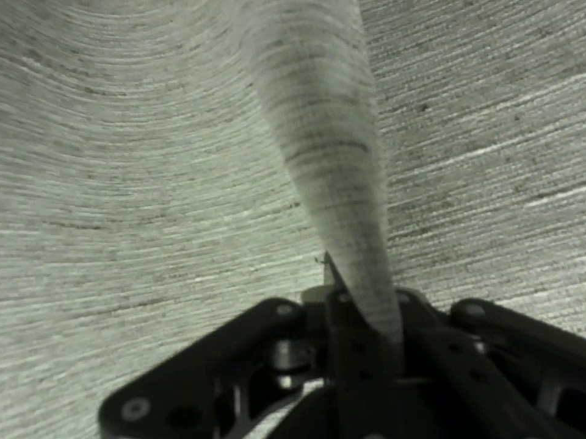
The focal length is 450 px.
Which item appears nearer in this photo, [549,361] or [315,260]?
[549,361]

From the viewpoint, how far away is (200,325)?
0.24m

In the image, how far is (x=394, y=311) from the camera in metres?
0.12

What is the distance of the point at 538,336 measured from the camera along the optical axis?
112 mm

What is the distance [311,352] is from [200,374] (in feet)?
0.13

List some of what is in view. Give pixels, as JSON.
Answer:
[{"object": "curtain", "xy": [325, 140]}]

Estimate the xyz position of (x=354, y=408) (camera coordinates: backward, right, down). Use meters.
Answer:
(-0.079, 0.011, 0.033)

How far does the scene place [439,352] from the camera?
98 millimetres

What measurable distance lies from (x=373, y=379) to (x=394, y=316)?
33 millimetres

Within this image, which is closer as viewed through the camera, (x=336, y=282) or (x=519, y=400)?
(x=519, y=400)

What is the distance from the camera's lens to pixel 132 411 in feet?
0.28

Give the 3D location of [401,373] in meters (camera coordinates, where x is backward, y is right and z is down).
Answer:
(-0.110, 0.026, 0.037)

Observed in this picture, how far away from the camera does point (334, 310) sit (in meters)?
0.12

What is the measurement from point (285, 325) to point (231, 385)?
22mm

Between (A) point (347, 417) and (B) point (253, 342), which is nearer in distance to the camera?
(A) point (347, 417)

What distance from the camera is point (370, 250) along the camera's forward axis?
0.14 metres

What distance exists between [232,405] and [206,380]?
0.046ft

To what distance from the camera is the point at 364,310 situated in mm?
123
